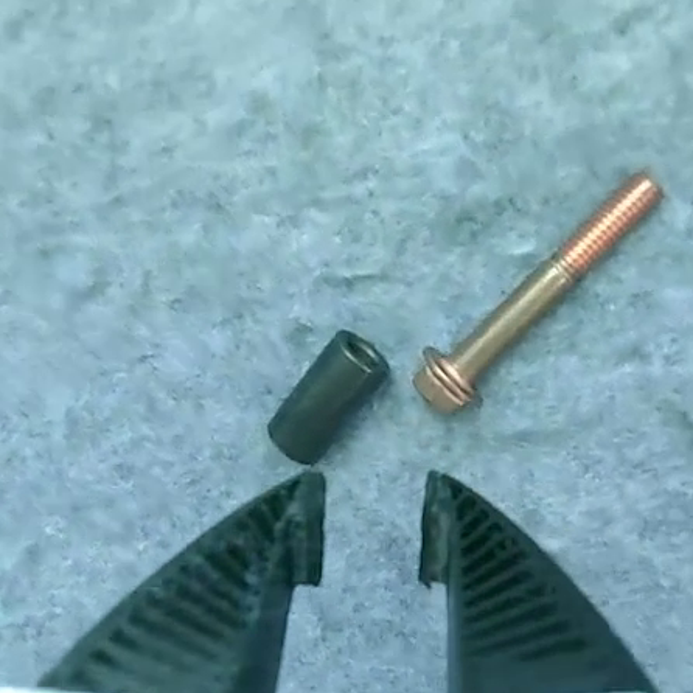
Estimate how far from the lens the short black sleeve is. Reply in plain English.
Around 182 millimeters.
The short black sleeve near (330, 396) from the copper bolt near (536, 296), distance? Reply in plain English.
About 58 millimeters, straight-line.
From this photo, how wide is the short black sleeve? Reply in plain English.
Roughly 16 millimeters.
